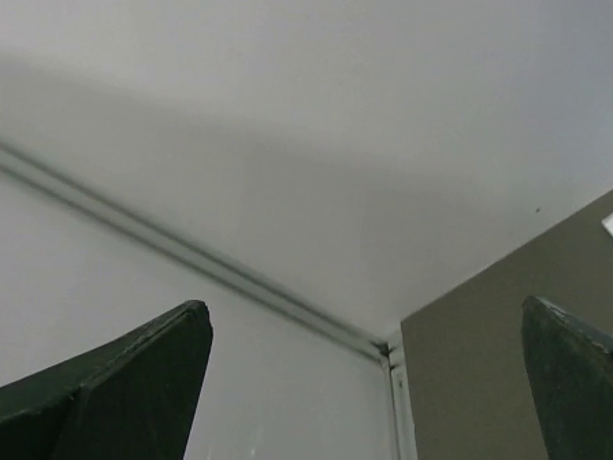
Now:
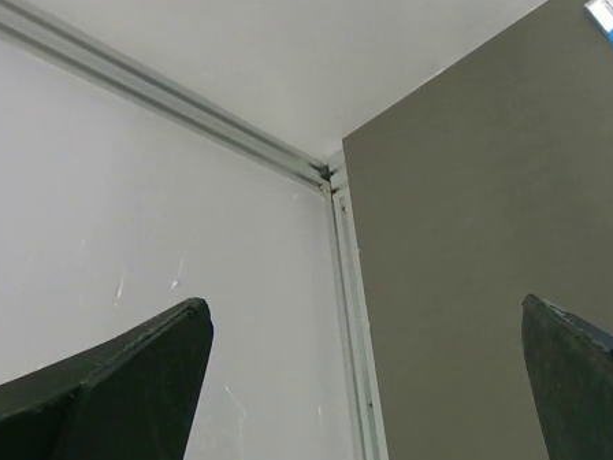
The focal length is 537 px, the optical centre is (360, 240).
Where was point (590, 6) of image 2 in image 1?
[606, 223]
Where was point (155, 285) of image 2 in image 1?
[236, 452]
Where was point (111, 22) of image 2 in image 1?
[221, 233]
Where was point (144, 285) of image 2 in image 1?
[227, 452]
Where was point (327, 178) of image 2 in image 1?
[386, 355]
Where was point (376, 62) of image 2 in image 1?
[429, 261]
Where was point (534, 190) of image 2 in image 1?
hidden
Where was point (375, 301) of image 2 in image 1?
out of view
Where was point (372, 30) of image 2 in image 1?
[426, 238]
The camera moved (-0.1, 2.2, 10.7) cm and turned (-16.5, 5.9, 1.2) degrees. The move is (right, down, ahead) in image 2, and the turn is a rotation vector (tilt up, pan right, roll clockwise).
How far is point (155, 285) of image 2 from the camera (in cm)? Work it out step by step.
Match in image 1: (236, 452)
Lens distortion: small
With the camera's turn undone = (236, 452) rotated by (16.5, -5.9, -1.2) degrees = (189, 294)
Disparity in x = 189 - 155 = 34 px
Pixels from centre = 189 - 360 = -171 px
Depth = (focal length * move right - pixels from centre * move ahead) / disparity = (537 * (-0.1) - (-171) * 10.7) / 34 = (-53.7 - (-1829.7)) / 34 = 1776 / 34 = 52.2 cm
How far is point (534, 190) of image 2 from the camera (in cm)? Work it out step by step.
Match in image 1: hidden, so can't triangulate
Depth: about 51.6 cm
